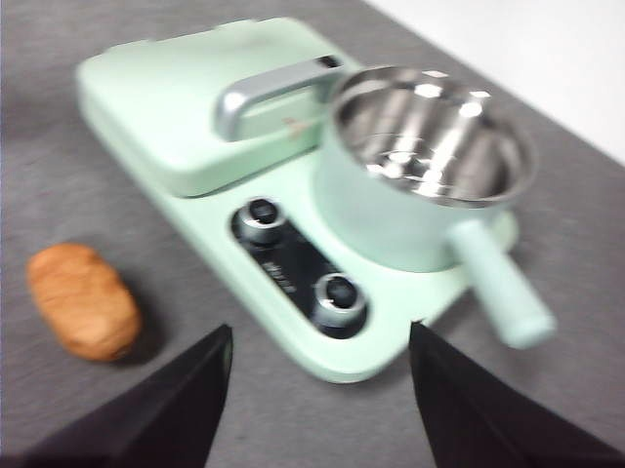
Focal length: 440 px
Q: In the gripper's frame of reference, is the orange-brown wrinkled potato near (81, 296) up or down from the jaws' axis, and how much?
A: Down by 7.2 centimeters.
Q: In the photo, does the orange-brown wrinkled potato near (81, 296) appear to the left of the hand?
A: Yes.
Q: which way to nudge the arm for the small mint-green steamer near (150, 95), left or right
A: Left.
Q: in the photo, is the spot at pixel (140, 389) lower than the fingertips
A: Yes.
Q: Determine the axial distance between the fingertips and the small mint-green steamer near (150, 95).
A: 27.7 centimeters.
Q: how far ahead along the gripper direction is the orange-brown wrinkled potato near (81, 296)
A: 15.1 centimeters.
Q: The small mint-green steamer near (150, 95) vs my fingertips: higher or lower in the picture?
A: Higher.
